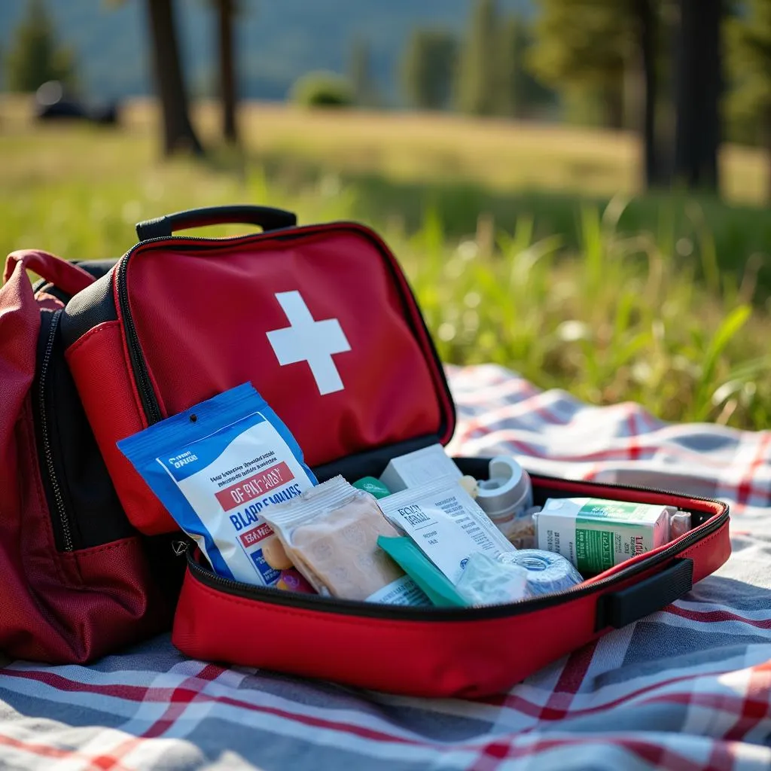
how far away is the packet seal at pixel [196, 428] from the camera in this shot It's roughly 716 millimetres from the lens.
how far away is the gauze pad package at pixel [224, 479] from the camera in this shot It's roughly 703 millimetres from the lens.
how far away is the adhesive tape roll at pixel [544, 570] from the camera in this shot It's roughly 710 millimetres from the lens.
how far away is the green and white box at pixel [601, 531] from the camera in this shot It's roughly 739 millimetres from the lens.
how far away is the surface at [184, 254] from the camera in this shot It's roughly 771 millimetres from the lens.
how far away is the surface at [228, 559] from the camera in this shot It's roughly 690 millimetres from the lens.
